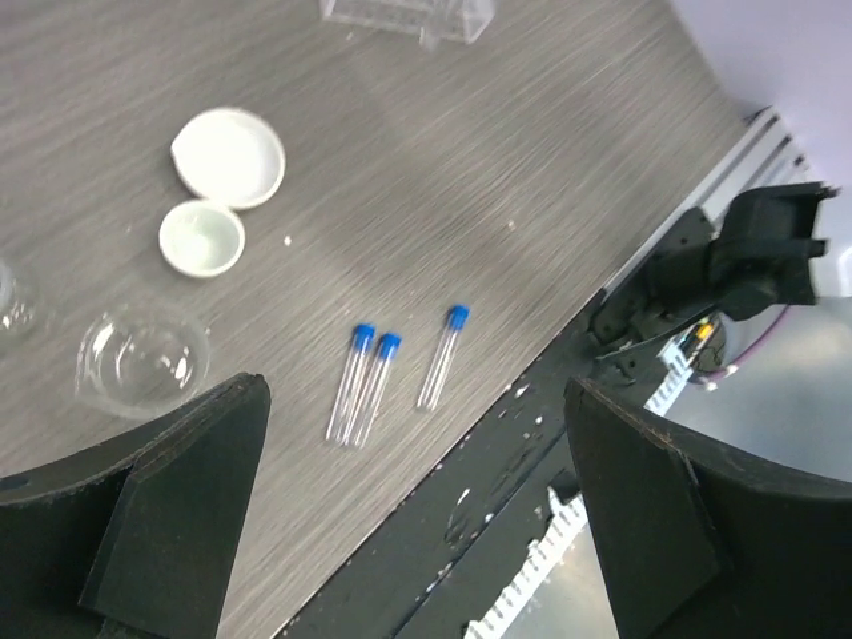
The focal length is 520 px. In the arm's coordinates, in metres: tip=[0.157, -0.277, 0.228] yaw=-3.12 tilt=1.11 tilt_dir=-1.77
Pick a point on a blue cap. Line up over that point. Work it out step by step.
Blue cap: at (457, 318)
Where the gripper would land: (285, 406)
Error right in the image ≈ 0.121 m
Error up in the image ≈ 0.066 m
Image right, in the arm's axes = (cos(yaw), sin(yaw)) = (cos(-3.12), sin(-3.12)) = (-1.000, -0.022)
Image up, in the arm's axes = (-sin(yaw), cos(yaw)) = (0.022, -1.000)
Move = error right × image right + error up × image up = 0.121 × (-1.000, -0.022) + 0.066 × (0.022, -1.000) = (-0.120, -0.069) m
New position = tip + move = (0.157, -0.277) + (-0.120, -0.069) = (0.037, -0.346) m
Distance to move = √((-0.120)² + (-0.069)²) = 0.138 m
Lined up to begin with (within 0.02 m)? 0.138 ≥ 0.02, so no
